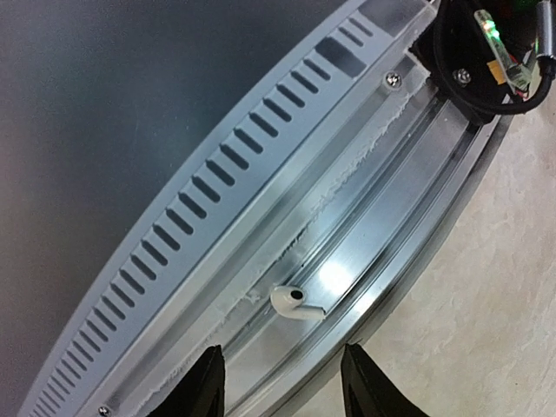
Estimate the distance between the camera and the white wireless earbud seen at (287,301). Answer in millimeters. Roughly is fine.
147
